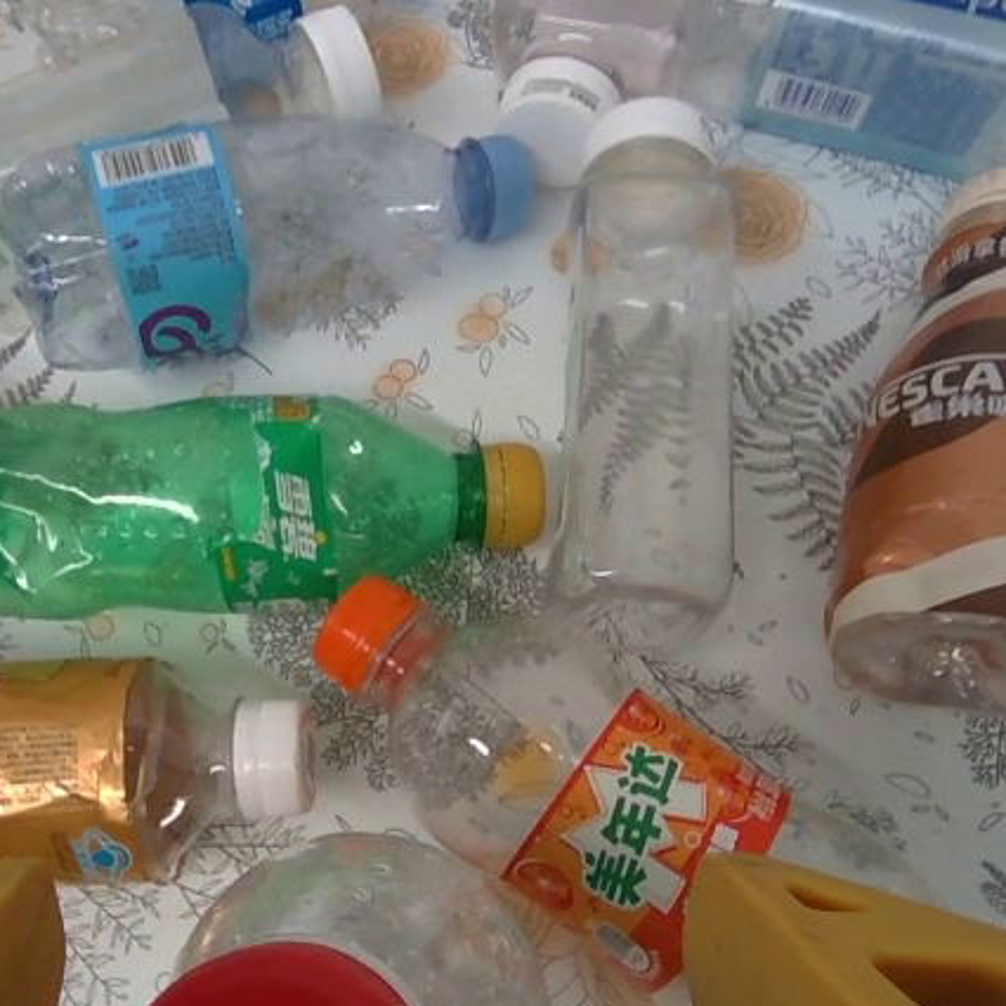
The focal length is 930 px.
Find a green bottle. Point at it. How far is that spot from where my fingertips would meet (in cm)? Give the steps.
Where the fingertips would meet: pixel (374, 903), depth ≈ 9.4 cm
Green bottle: pixel (246, 501), depth ≈ 23.9 cm
Ahead = object depth - fingertip depth = 23.9 - 9.4 = 14.5 cm
Right of the fingertips ≈ -3.2 cm
Down from the fingertips ≈ -5.0 cm
Distance = √(ahead² + right² + down²) = √(14.5² + (-3.2)² + (-5.0)²) = 15.7 cm
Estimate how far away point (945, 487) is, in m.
0.215
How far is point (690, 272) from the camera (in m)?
0.236
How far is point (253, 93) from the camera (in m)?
0.329
